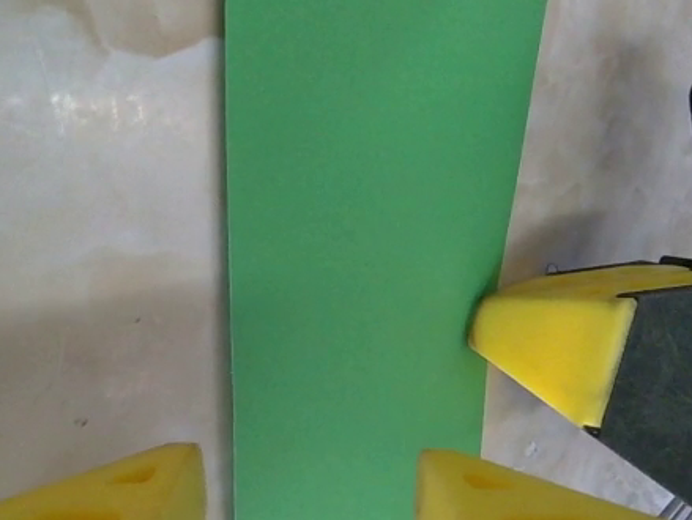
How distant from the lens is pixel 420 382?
16.6 centimetres

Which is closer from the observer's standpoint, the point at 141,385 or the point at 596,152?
the point at 141,385

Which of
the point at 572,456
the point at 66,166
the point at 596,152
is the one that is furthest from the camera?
the point at 572,456

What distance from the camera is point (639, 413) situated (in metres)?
0.155

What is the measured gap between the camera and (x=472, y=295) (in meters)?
0.174

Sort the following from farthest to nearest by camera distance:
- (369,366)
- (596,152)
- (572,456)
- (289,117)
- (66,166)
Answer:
(572,456), (596,152), (369,366), (289,117), (66,166)

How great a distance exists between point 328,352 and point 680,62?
0.204 m

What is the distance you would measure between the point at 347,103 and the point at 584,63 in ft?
0.340

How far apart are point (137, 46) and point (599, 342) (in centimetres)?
12.3

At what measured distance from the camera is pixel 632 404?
155 mm

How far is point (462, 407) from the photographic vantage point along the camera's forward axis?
7.39 inches

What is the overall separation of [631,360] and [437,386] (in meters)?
0.049

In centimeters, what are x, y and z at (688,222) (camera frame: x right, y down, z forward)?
(17.2, -1.9, 32.2)

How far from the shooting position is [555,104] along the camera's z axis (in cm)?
18.1

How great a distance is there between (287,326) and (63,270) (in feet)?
0.159

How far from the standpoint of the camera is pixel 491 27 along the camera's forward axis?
147 mm

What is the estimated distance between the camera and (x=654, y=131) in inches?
9.86

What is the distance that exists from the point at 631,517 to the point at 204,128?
0.078 metres

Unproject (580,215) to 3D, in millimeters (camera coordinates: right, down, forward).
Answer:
(80, -15, 217)

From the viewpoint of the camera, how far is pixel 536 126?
0.580 feet

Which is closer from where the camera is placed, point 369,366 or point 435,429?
point 369,366

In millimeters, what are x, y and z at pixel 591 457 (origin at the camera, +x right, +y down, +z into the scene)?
(116, 94, 302)
